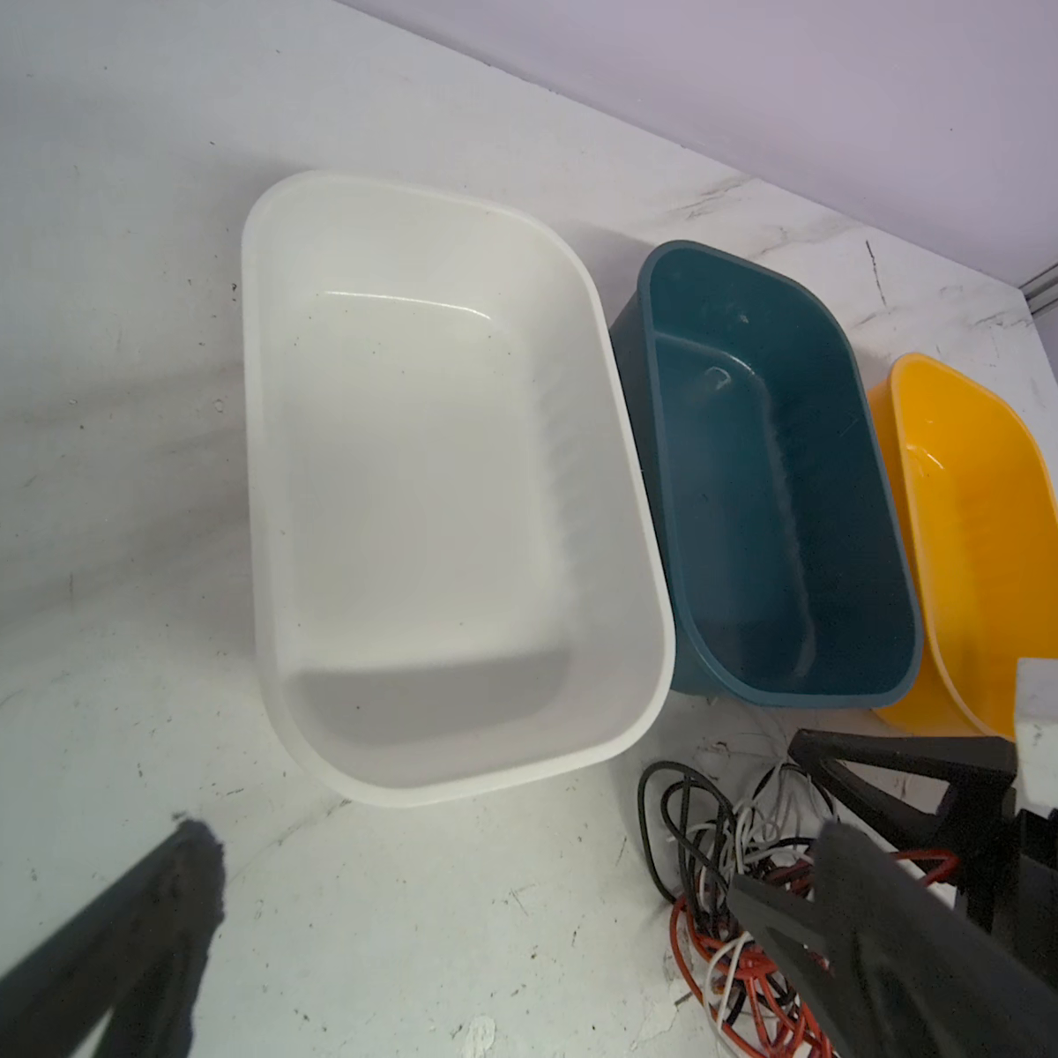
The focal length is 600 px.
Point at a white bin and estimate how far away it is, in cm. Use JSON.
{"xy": [465, 633], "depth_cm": 28.2}
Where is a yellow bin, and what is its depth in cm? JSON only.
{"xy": [965, 468], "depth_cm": 47.7}
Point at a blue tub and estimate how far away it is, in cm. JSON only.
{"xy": [742, 387], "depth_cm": 42.1}
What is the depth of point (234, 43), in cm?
33.7
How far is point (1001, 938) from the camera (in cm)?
18.6
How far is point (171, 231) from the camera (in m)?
0.287
